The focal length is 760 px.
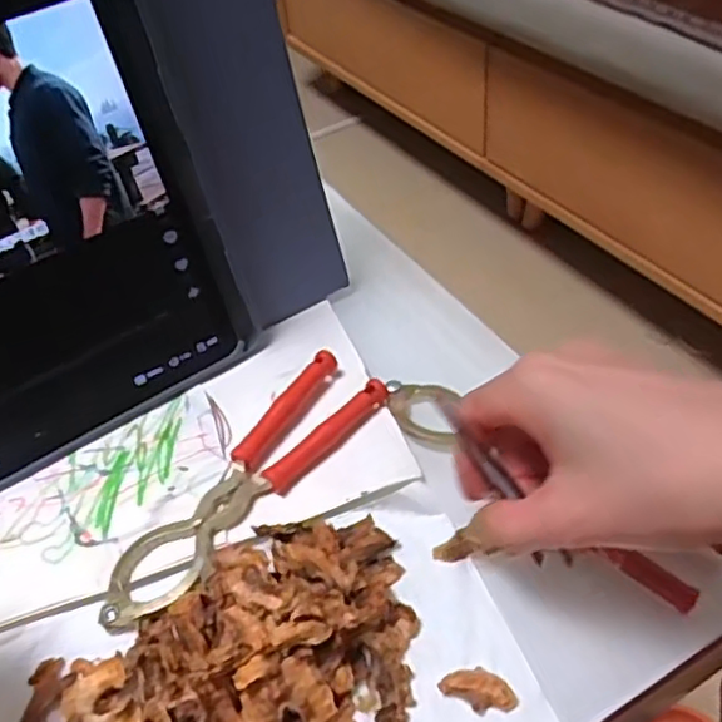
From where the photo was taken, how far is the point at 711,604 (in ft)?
0.986

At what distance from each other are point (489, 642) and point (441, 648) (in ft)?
0.060

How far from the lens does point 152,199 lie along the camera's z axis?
35.1 centimetres

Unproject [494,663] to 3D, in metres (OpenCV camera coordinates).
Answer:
(0.050, 0.113, 0.283)

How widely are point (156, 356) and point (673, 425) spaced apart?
0.821ft

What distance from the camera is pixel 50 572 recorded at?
1.075 ft

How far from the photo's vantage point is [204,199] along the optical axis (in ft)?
1.202

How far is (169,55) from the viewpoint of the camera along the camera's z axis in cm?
33.0

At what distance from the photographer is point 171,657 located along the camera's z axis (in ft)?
0.925

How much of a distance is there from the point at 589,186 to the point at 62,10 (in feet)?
2.916

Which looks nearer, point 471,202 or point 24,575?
point 24,575

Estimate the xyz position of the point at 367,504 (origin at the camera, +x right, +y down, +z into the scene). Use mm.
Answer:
(3, 63, 335)

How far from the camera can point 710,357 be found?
106.6cm

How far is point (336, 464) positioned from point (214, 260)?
0.120 m

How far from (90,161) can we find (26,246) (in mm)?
46

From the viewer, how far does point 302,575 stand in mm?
288

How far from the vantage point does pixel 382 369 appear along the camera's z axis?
40.6 centimetres

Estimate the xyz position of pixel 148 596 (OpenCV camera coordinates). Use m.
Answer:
(-0.087, 0.097, 0.313)

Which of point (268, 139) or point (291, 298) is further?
point (291, 298)

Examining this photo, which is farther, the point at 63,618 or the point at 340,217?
the point at 340,217

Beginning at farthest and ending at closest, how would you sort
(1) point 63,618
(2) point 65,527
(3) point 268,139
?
(3) point 268,139, (2) point 65,527, (1) point 63,618

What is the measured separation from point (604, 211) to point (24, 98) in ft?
2.951

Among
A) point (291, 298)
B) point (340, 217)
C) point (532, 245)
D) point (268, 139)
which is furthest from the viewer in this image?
point (532, 245)
